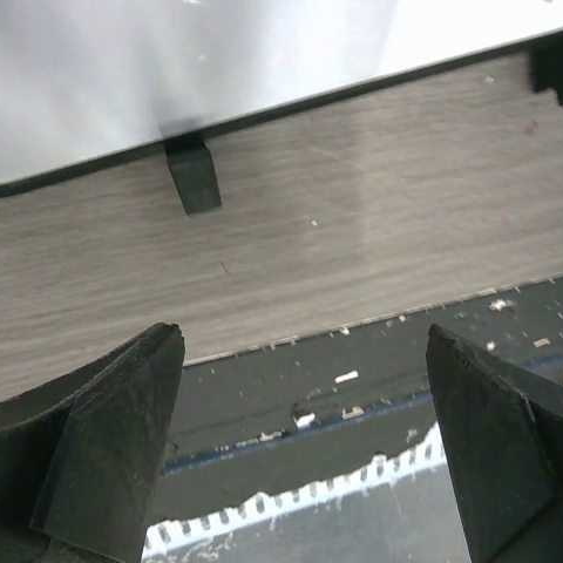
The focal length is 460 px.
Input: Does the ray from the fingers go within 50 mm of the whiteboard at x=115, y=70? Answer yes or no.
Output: no
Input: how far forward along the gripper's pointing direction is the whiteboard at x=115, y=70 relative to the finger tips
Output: 30 mm
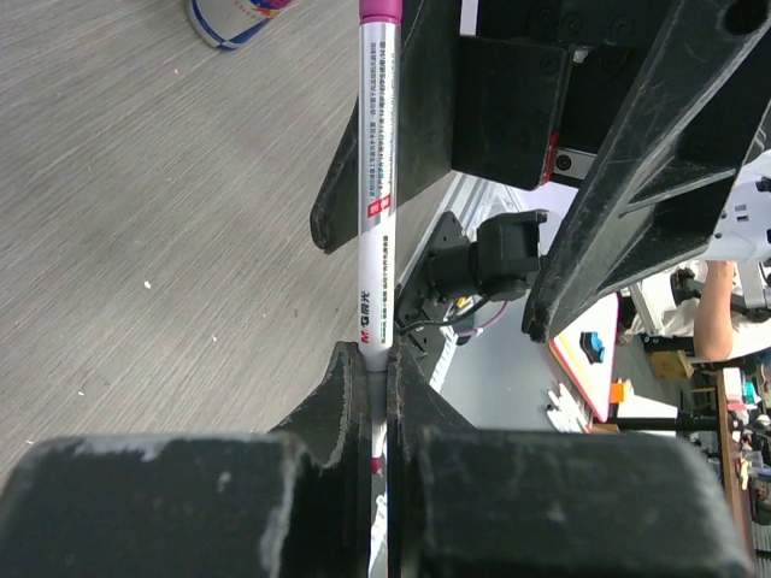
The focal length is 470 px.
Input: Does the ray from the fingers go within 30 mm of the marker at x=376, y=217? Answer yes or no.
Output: no
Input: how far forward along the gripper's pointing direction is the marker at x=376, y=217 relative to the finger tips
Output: 14 mm
